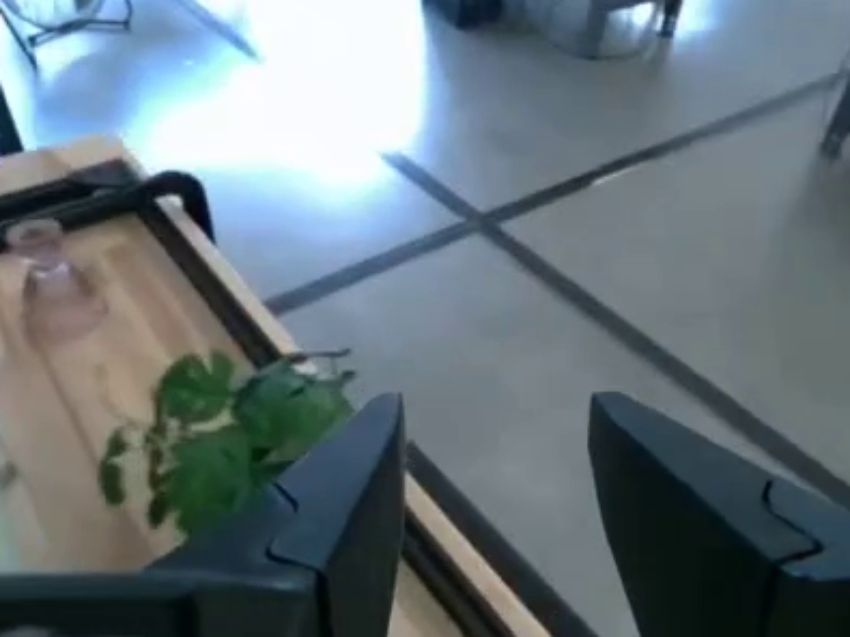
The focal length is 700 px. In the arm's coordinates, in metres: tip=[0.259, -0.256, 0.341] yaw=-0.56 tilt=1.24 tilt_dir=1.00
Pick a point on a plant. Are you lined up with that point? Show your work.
Plant: at (227, 433)
Spot straight below the gripper: below the image
Gap right in the image ≈ -0.124 m
Gap up in the image ≈ 0.182 m
Image right, in the arm's axes = (cos(yaw), sin(yaw)) = (cos(-0.56), sin(-0.56)) = (0.847, -0.531)
Image up, in the arm's axes = (-sin(yaw), cos(yaw)) = (0.531, 0.847)
Move = gap right × image right + gap up × image up = -0.124 × (0.847, -0.531) + 0.182 × (0.531, 0.847) = (-0.008, 0.220) m
New position = tip + move = (0.259, -0.256) + (-0.008, 0.220) = (0.251, -0.036) m
Length of the move = √((-0.008)² + 0.220²) = 0.220 m
Lined up (within 0.02 m)? 0.220 ≥ 0.02, so no
